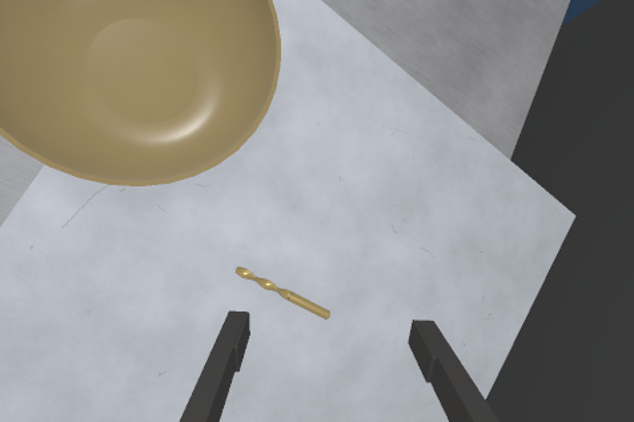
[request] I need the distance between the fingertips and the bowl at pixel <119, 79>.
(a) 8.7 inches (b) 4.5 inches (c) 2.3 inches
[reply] a
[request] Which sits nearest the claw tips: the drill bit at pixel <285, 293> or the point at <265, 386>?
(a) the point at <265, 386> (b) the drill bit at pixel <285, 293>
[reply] b
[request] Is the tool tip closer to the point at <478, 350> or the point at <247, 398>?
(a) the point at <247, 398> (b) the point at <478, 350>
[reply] a
